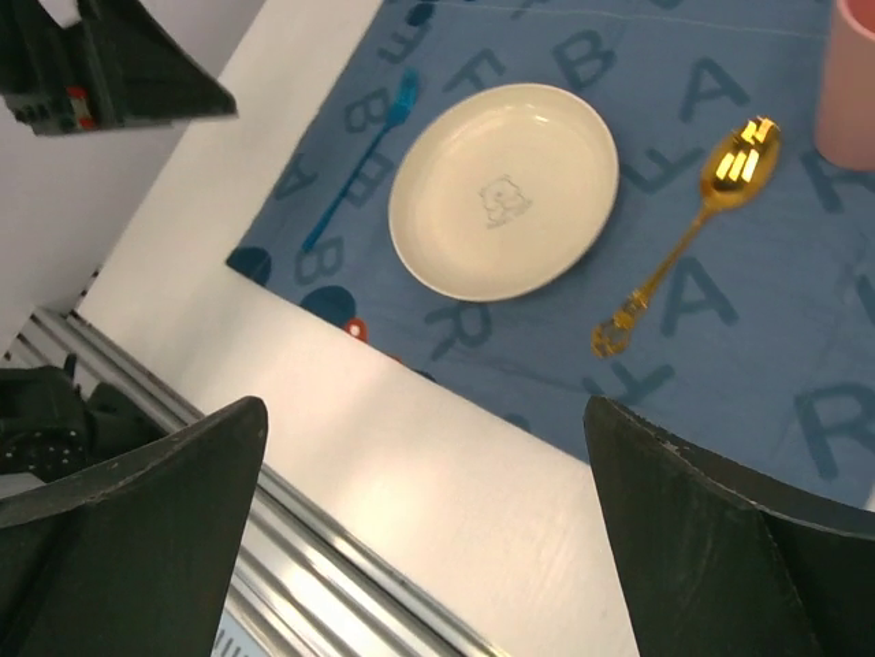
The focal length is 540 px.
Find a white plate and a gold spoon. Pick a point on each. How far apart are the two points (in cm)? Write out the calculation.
White plate: at (502, 197), depth: about 46.4 cm
Gold spoon: at (740, 167), depth: about 37.5 cm
Gap across the image: about 15.8 cm
Depth gap = 46.4 - 37.5 = 8.9 cm
Total distance = sqrt(gap across the image^2 + depth gap^2) = sqrt(15.8^2 + 8.9^2) = 18.1 cm
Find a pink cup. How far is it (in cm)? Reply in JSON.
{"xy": [845, 112], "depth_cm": 32.7}
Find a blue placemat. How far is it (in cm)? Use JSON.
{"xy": [748, 356], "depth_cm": 35.5}
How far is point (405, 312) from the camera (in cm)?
47.2
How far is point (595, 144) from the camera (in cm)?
42.8
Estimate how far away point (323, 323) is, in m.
0.509
